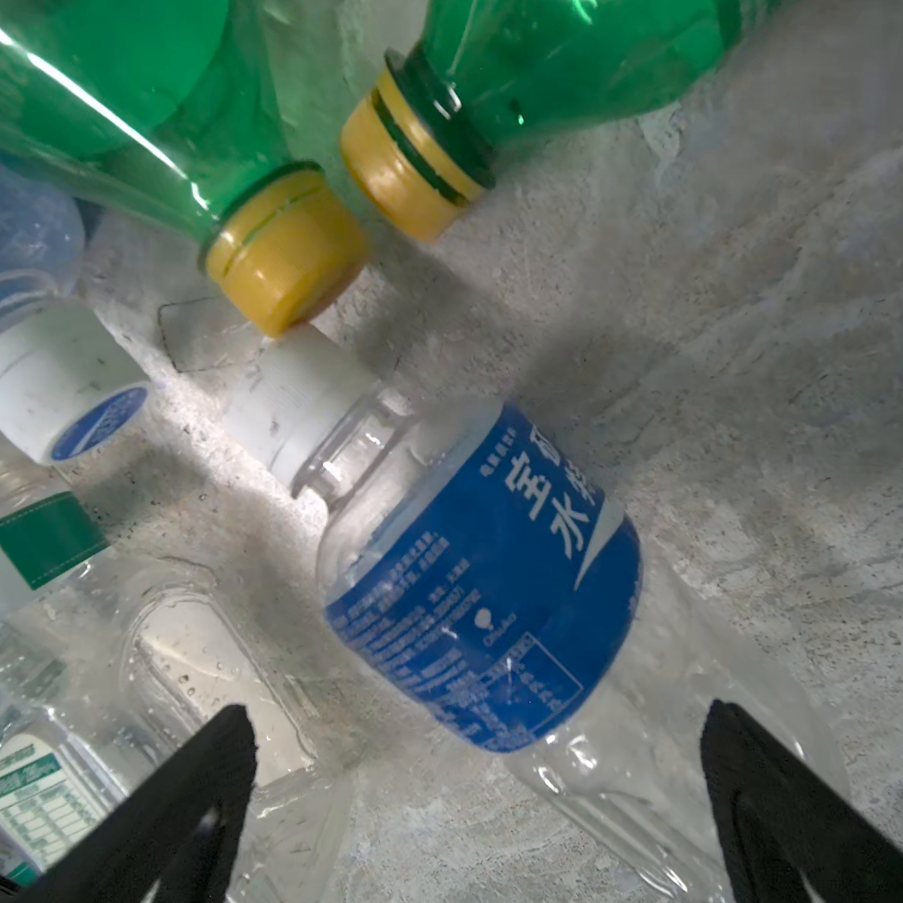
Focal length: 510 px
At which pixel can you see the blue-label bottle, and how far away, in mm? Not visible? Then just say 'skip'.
482,594, 92 mm
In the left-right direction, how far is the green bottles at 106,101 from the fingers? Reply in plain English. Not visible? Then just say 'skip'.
For the fingers to line up with the green bottles at 106,101, the hand should shift 61 mm to the left.
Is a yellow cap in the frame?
Yes
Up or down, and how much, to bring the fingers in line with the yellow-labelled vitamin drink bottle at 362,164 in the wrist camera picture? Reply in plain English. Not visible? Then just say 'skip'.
skip
